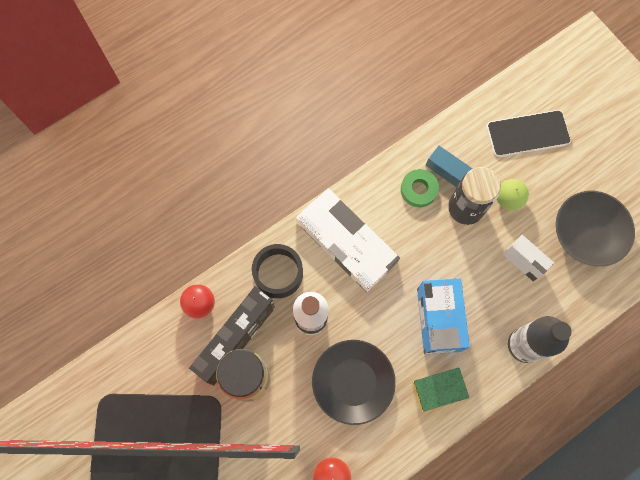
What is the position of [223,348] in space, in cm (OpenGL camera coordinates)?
(-16.4, -18.5, -117.3)

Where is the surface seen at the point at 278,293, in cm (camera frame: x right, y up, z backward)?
(-7.5, -9.6, -123.8)

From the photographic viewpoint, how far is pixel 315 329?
1.200m

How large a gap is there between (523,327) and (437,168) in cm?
34.3

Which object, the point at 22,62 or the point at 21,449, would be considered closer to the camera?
the point at 21,449

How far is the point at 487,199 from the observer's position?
1.194 m

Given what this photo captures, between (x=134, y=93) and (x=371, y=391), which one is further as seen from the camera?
(x=134, y=93)

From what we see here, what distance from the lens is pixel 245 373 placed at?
1.103 meters

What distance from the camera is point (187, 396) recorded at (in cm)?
122.7

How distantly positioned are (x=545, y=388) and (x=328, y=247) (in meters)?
0.950

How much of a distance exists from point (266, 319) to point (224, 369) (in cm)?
18.8

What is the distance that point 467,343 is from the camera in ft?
3.895

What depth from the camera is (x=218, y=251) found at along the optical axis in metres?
1.987

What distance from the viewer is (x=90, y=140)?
2.075 meters

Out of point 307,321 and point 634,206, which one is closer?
point 307,321

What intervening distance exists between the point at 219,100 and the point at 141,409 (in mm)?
1150

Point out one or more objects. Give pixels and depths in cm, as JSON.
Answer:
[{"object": "plate", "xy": [353, 382], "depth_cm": 124.1}]

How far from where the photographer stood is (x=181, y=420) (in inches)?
47.89
